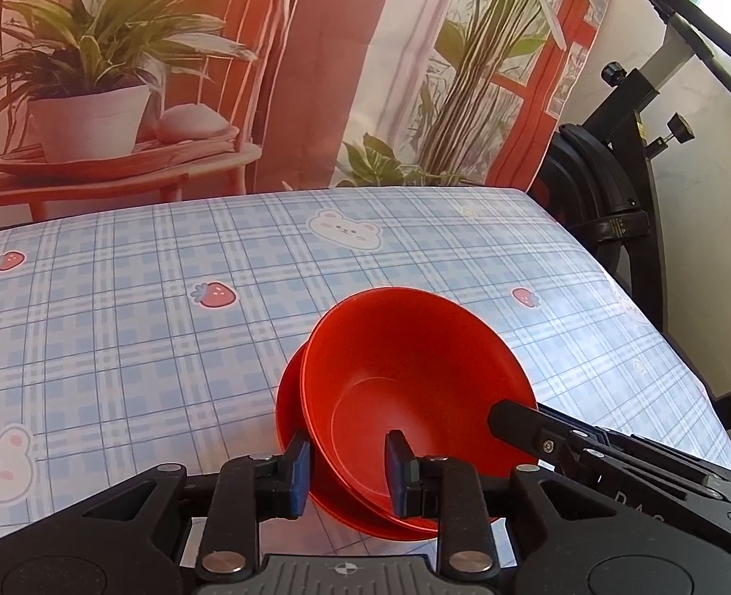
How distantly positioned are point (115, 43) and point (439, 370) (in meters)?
0.435

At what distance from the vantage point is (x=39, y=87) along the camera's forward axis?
0.300m

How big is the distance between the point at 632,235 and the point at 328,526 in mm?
742

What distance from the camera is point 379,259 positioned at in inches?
13.96

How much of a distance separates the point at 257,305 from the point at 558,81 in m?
0.639

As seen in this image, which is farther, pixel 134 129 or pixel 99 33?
pixel 134 129

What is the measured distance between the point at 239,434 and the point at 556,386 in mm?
244

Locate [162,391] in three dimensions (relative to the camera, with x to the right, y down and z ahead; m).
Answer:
(-0.117, 0.053, 0.218)

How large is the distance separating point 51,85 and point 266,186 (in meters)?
0.331

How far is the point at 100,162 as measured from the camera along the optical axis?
0.401 m

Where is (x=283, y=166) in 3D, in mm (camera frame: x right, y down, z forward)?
(-112, -184, 559)

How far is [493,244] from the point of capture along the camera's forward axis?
1.400 ft

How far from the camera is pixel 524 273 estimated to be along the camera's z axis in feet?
1.329

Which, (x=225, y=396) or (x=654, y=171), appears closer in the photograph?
(x=225, y=396)

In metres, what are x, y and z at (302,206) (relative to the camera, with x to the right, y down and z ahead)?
(-0.059, -0.086, 0.387)

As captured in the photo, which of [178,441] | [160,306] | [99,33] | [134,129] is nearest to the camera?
[178,441]

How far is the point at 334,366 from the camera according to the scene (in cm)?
18.4

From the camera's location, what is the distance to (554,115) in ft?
2.124

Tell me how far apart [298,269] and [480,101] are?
1.498 feet

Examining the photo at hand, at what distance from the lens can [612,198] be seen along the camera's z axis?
69.1 centimetres

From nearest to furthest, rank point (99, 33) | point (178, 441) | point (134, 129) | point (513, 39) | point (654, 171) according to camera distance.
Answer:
point (178, 441) → point (99, 33) → point (134, 129) → point (513, 39) → point (654, 171)

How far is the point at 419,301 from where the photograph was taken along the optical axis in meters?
0.200

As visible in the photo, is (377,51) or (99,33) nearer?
(99,33)
